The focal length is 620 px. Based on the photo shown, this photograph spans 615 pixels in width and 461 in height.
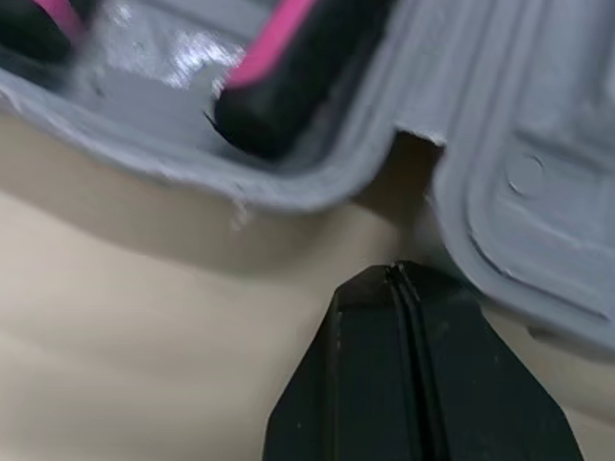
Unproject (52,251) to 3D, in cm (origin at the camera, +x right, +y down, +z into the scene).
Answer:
(-4.1, 0.4, 10.1)

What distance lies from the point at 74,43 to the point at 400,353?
71mm

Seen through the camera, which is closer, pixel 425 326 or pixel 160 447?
pixel 425 326

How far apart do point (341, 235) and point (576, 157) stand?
0.043 metres

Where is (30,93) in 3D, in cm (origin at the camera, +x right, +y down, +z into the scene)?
(-3.8, -1.9, 8.7)

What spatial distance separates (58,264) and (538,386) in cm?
7.5

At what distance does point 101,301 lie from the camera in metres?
0.100

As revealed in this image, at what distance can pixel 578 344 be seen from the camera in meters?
0.085

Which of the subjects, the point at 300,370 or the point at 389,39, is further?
the point at 389,39

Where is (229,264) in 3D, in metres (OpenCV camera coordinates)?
(-0.013, 0.006, 0.102)

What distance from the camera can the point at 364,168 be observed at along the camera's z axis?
0.087 meters

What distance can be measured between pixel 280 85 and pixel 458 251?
1.36 inches

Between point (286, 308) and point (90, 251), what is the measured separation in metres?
0.033

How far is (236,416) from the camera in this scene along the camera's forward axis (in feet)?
0.323

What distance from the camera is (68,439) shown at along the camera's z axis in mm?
96

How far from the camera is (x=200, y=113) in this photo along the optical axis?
0.101 m

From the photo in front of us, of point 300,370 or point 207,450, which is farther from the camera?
point 207,450

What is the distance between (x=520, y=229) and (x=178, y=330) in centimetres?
5.7

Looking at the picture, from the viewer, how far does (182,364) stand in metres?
0.100

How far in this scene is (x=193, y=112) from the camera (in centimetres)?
10.1

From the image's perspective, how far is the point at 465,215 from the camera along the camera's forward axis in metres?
0.086
